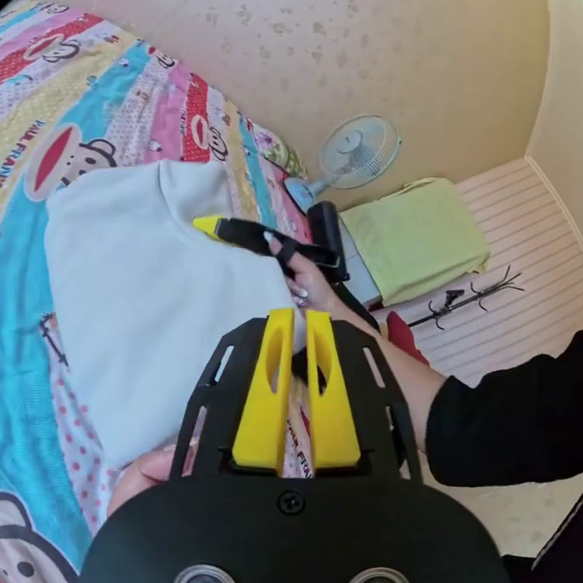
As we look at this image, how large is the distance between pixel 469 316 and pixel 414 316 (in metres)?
0.595

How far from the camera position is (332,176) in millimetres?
1232

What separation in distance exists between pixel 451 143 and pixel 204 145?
2151 millimetres

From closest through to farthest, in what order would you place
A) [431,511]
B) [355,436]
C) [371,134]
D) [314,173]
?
[431,511] → [355,436] → [371,134] → [314,173]

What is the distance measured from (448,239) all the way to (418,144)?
0.897m

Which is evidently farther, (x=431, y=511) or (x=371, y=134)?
(x=371, y=134)

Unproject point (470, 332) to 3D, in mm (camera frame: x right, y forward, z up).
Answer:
(1822, 1992, -370)

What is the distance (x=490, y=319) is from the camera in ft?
6.282

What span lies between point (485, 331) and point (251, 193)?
2.490 meters

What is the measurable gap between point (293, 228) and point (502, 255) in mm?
2373

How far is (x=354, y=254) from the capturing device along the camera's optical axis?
7.264 ft

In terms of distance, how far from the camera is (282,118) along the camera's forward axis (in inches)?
49.92

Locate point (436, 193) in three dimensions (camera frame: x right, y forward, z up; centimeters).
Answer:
(140.2, 200.9, 100.3)

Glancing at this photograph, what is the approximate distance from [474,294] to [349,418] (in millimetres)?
2444

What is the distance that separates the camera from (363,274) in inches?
84.94

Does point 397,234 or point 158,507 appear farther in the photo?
point 397,234

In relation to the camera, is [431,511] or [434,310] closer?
[431,511]

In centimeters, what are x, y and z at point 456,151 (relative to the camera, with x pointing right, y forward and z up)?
(155.0, 176.8, 139.5)

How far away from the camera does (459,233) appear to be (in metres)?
1.891

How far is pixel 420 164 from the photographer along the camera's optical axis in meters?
1.888

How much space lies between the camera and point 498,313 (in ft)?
6.170

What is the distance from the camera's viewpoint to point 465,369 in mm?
1999

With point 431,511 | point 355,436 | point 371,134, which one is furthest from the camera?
point 371,134
